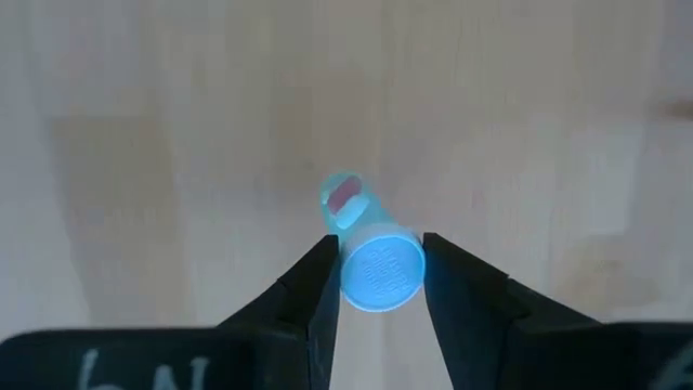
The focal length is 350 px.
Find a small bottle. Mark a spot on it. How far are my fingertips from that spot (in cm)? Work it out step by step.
Where the fingertips would meet: pixel (378, 250), depth ~ 10.9 cm
Small bottle: pixel (381, 250), depth ~ 9.4 cm
Ahead = object depth - fingertip depth = 9.4 - 10.9 = -1.5 cm
Right of the fingertips ~ -0.1 cm
Down from the fingertips ~ -0.3 cm
Distance = sqrt(ahead**2 + right**2 + down**2) = sqrt((-1.5)**2 + (-0.1)**2 + (-0.3)**2) = 1.5 cm
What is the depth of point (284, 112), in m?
0.154
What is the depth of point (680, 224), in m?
0.198
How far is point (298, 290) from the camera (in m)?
0.068
